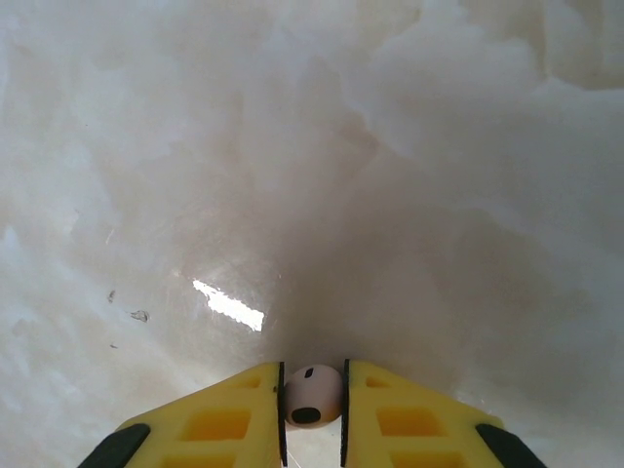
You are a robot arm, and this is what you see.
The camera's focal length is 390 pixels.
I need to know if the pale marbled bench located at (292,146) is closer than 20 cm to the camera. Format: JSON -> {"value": true}
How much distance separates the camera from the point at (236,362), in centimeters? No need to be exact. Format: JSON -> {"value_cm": 10}
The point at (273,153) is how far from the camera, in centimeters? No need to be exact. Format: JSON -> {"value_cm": 9}
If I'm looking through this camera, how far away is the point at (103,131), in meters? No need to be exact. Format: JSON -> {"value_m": 0.09}
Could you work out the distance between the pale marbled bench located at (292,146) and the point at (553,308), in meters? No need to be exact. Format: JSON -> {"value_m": 0.07}
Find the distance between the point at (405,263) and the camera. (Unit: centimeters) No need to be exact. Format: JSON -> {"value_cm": 9}
